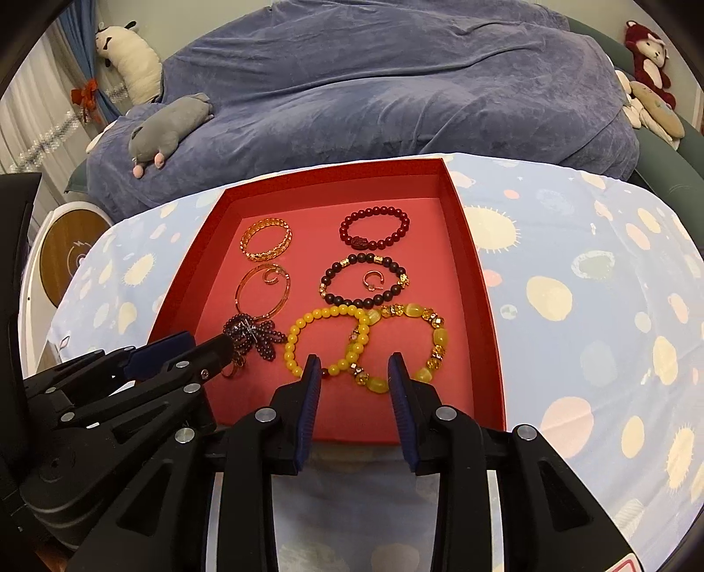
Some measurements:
> Which one is closer to the lens, point (386, 218) or point (491, 253), in this image?
The nearer one is point (491, 253).
> Depth reading at point (232, 239)?
11.5 in.
> How much distance separates the camera from point (493, 96)?
The depth is 22.6 in.
> Under 8.2 in from the camera, point (241, 263)?
Nope.
> Please identify which of point (155, 355) and point (123, 271) is nearest the camera.
Point (155, 355) is in front.
